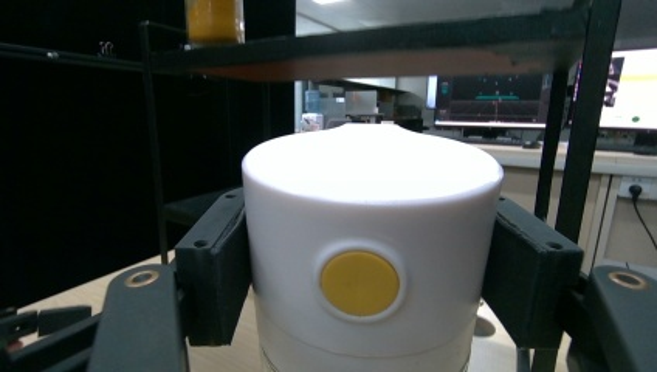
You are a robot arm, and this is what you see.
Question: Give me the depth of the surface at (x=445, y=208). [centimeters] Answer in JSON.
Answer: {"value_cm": 6.1}

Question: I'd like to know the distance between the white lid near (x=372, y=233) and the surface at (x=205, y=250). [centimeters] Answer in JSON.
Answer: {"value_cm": 3.5}

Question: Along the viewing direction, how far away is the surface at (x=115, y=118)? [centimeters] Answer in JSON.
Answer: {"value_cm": 116.6}

